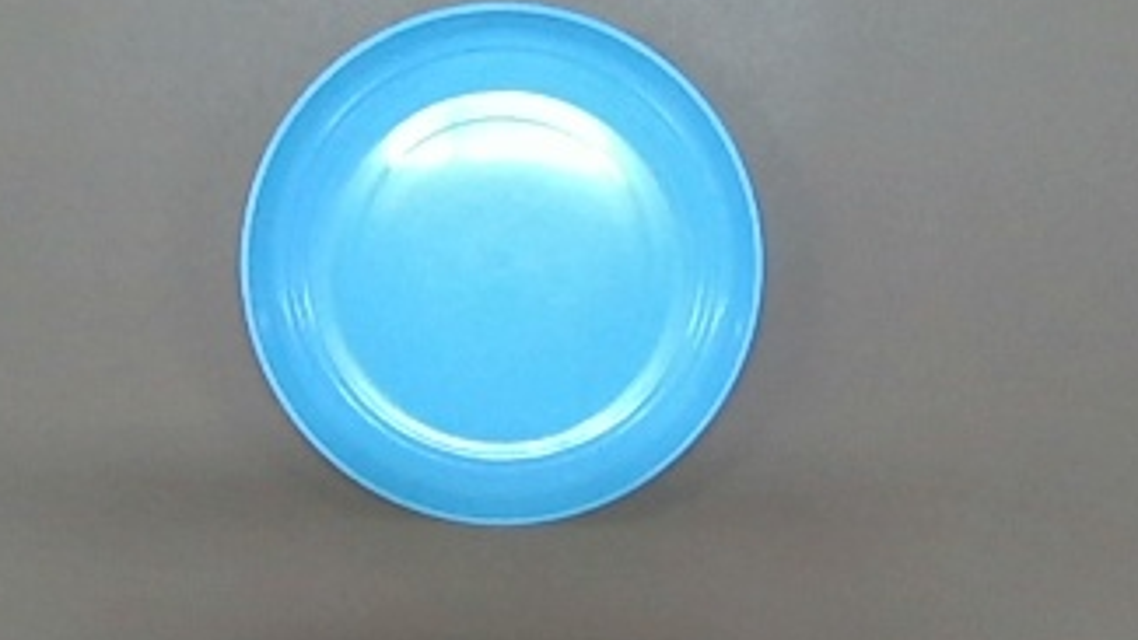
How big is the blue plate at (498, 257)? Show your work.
Physical span ≈ 19.7 cm
Edge pixels: (243, 264), (761, 264)
Span in the image = 761 − 243 = 518 px
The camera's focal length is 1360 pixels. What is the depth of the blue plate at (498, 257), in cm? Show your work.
Depth = focal length × physical span ÷ span in the image = 1360 × 19.7 ÷ 518 = 51.7 cm
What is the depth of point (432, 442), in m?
0.540
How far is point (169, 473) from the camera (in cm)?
55.3
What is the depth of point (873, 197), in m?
0.533
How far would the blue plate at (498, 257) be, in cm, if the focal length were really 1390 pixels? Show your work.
Depth = focal length × physical span ÷ span in the image = 1390 × 19.7 ÷ 518 = 52.9 cm
